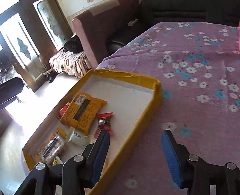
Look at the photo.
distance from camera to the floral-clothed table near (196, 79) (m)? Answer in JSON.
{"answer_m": 0.3}
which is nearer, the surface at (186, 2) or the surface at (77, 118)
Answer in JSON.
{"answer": "surface at (77, 118)"}
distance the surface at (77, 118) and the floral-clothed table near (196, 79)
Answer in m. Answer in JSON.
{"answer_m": 0.3}
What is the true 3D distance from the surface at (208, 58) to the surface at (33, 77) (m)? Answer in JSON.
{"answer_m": 3.2}
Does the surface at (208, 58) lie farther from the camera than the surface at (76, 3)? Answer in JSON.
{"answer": false}
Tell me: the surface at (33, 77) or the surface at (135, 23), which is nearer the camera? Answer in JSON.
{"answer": "surface at (135, 23)"}
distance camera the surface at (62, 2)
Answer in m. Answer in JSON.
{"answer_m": 2.4}
